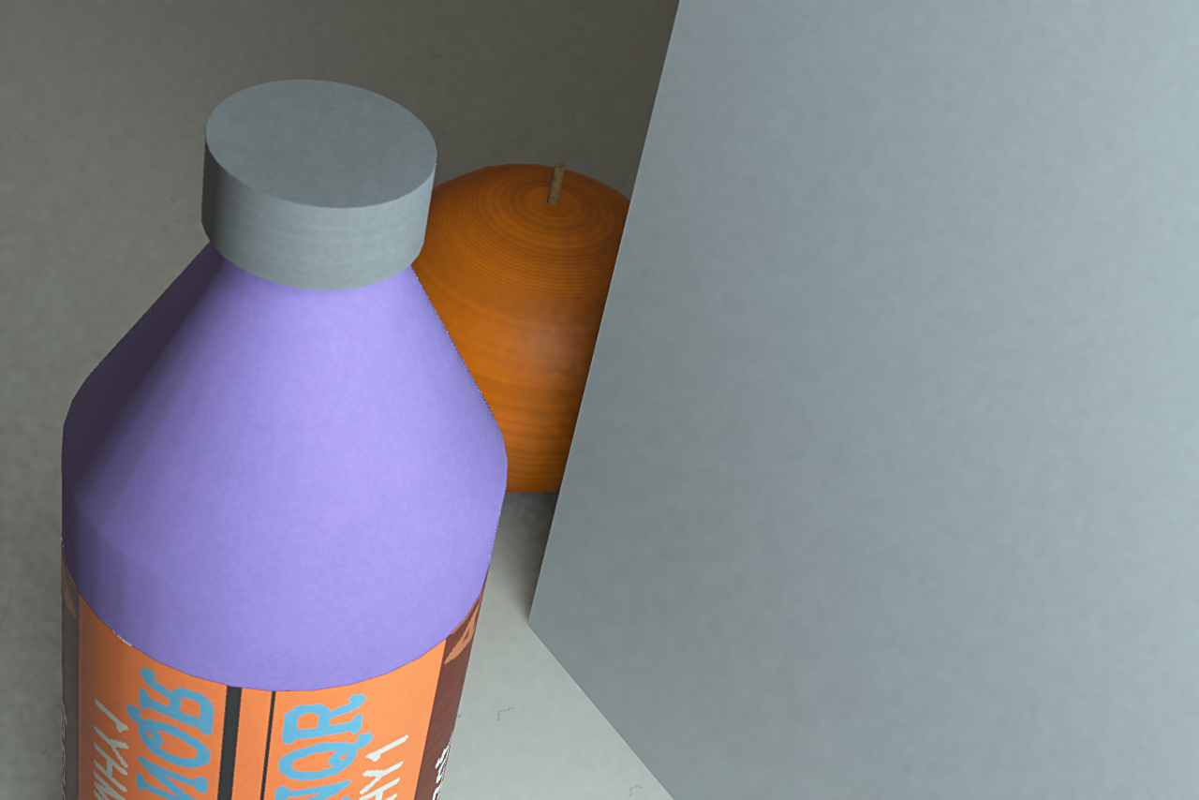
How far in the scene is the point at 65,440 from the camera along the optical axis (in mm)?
257

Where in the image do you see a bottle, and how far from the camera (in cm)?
(280, 484), 23.9 cm

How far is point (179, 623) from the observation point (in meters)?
0.25

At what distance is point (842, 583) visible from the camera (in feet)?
1.05

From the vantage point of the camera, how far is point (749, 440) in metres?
0.33

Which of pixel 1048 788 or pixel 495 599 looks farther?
pixel 495 599

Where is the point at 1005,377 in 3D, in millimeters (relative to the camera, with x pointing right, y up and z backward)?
(63, 3, -274)

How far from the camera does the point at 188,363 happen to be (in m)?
0.24

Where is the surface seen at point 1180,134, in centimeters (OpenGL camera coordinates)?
(7.8, 3.5, -23.7)

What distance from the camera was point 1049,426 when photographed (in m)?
0.27

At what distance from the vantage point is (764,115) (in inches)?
11.89

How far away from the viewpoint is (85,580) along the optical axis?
0.26 m

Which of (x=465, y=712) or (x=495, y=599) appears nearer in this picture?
(x=465, y=712)

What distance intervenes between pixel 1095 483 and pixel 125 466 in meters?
0.14

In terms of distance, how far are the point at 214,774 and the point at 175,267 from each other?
250mm

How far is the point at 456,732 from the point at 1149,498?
180 millimetres

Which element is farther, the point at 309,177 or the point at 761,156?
the point at 761,156

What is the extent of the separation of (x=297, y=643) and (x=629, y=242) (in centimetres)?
12.4
